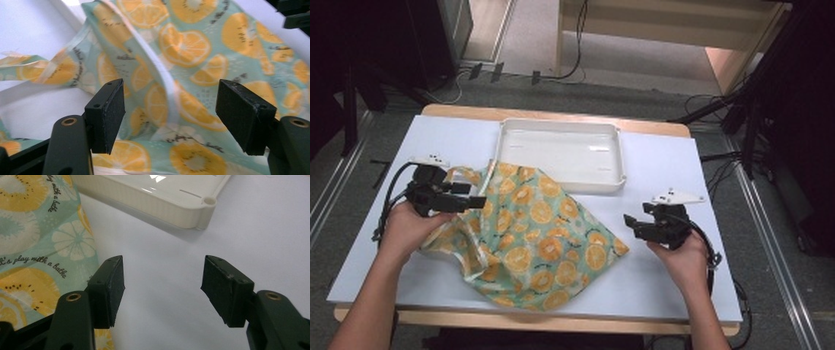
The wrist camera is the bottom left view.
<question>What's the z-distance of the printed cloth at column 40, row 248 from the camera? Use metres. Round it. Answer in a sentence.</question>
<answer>The printed cloth at column 40, row 248 sits 0.13 m from the camera.</answer>
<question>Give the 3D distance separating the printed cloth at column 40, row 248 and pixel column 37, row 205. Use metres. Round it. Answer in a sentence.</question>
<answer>The printed cloth at column 40, row 248 and pixel column 37, row 205 are 0.04 m apart.</answer>
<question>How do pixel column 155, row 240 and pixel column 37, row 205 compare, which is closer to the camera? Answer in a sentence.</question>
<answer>Between pixel column 37, row 205 and pixel column 155, row 240, the nearer to the camera turns out to be pixel column 37, row 205.</answer>
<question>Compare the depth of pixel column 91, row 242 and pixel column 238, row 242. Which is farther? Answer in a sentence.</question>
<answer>Given pixel column 91, row 242 and pixel column 238, row 242, the farther one from the lens is pixel column 238, row 242.</answer>
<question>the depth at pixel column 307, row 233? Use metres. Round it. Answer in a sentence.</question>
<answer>The distance between the lens and pixel column 307, row 233 is 0.20 m.</answer>
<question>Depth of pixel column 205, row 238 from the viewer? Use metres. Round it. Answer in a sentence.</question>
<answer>Measured from the camera, pixel column 205, row 238 is 0.20 m away.</answer>
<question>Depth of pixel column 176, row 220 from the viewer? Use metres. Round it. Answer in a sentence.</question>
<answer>Pixel column 176, row 220 sits 0.20 m from the camera.</answer>
